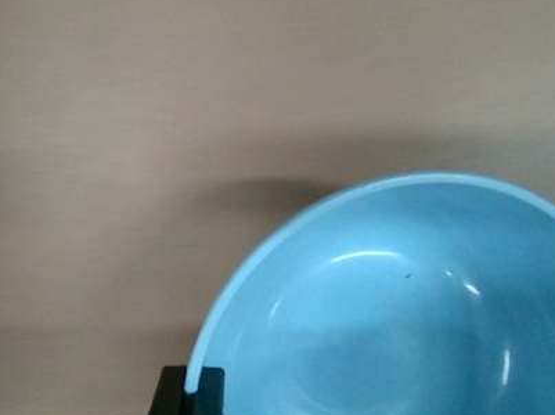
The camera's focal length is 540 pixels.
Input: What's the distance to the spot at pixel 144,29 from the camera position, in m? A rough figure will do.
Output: 0.20 meters.
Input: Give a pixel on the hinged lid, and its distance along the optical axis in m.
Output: This photo doesn't show any hinged lid.
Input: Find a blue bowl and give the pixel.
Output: 428,350
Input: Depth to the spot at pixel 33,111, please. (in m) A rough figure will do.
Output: 0.20 meters.
